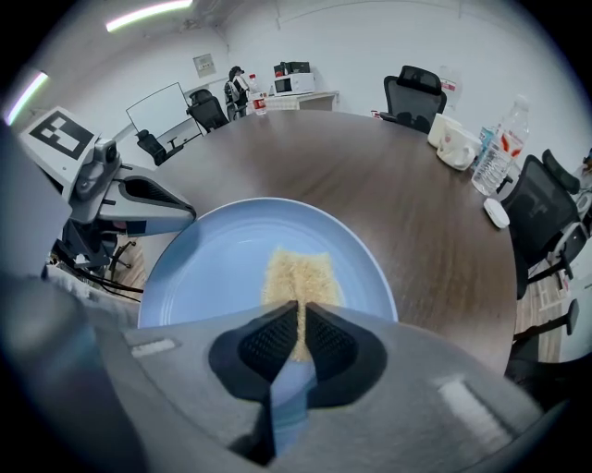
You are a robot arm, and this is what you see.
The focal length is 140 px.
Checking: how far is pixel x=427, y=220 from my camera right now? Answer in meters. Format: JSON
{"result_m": 0.153}
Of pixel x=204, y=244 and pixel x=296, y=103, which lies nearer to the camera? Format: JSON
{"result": "pixel x=204, y=244"}
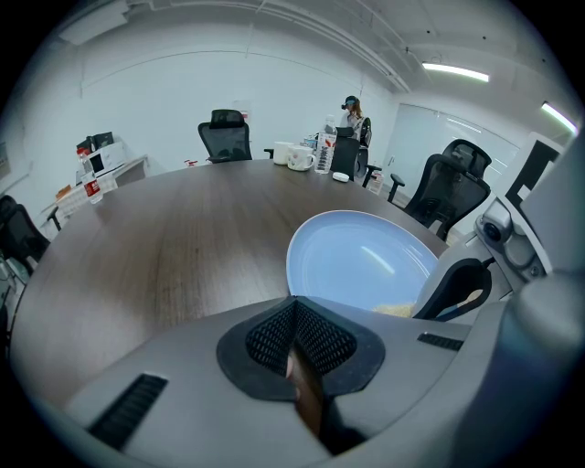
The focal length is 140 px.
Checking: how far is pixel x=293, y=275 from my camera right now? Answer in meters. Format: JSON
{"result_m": 0.148}
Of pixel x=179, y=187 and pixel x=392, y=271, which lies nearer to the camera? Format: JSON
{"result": "pixel x=392, y=271"}
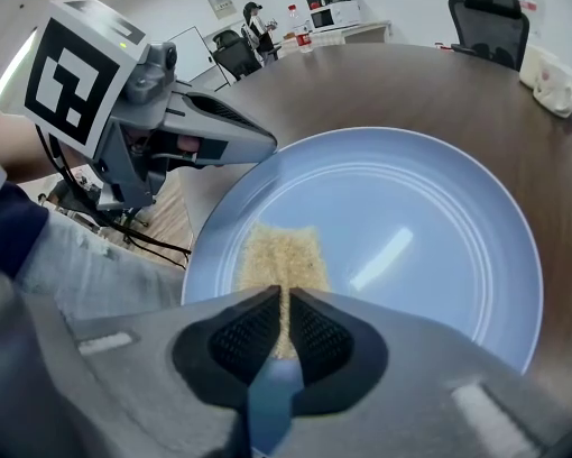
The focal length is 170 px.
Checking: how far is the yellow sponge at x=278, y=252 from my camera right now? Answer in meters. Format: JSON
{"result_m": 0.130}
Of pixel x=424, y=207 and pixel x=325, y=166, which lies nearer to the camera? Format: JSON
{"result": "pixel x=424, y=207"}
